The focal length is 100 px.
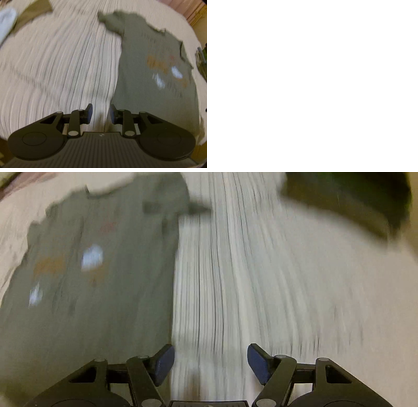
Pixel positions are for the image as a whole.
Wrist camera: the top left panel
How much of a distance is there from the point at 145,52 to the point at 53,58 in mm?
305

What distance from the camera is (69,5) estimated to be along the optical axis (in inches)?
11.90

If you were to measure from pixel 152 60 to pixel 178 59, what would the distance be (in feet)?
0.756

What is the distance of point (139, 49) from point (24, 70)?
0.380m

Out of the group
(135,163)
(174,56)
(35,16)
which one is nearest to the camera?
(135,163)

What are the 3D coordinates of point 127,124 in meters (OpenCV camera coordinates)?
(0.020, 0.034, 0.073)

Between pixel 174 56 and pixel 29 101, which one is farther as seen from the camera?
pixel 174 56

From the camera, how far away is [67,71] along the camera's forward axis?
0.757ft

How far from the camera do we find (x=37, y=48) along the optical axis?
225 millimetres

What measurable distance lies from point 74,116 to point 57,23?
34.3 cm

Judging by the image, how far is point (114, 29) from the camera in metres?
0.324

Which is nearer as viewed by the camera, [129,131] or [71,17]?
[129,131]

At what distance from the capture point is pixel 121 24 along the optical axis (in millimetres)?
343

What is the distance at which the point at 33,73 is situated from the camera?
0.668 feet

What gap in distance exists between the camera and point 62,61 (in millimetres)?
235

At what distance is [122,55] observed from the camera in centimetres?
28.6

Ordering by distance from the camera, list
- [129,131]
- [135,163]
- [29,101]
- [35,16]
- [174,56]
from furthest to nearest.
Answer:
[174,56]
[35,16]
[29,101]
[129,131]
[135,163]

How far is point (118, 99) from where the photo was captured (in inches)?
9.41

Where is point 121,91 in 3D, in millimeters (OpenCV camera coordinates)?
(48, 17, 247)

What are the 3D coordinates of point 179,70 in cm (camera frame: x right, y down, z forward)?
(36.3, -6.7, 34.8)

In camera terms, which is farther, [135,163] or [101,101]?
[101,101]

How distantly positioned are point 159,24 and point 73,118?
0.679 m

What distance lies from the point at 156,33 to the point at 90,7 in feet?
1.180
